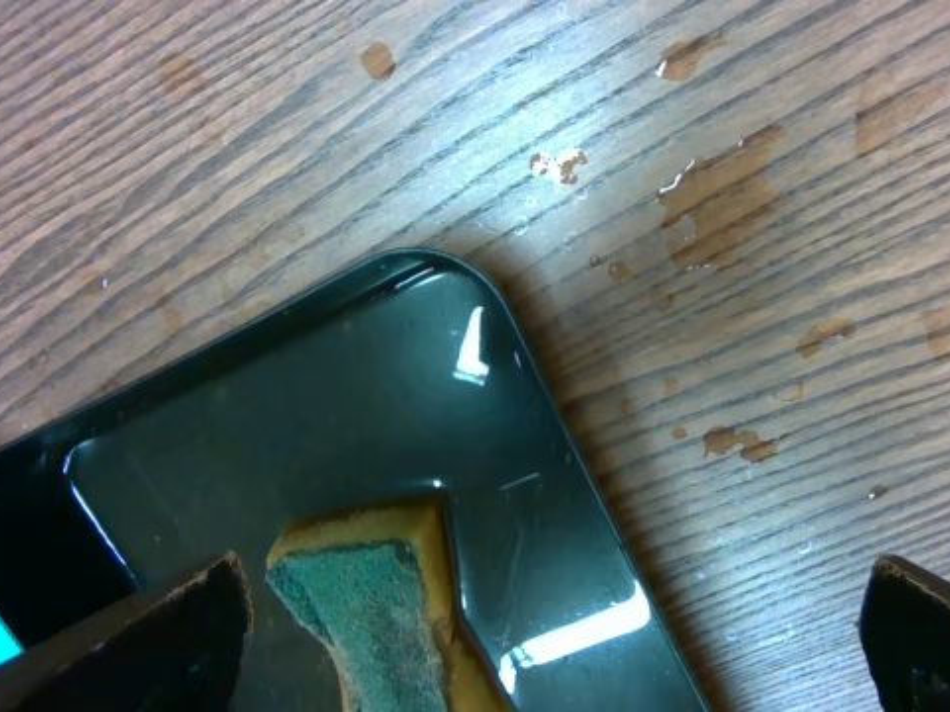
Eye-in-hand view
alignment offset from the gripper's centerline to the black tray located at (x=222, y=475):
0.115 m left, 0.060 m down
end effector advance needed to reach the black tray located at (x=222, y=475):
0.112 m
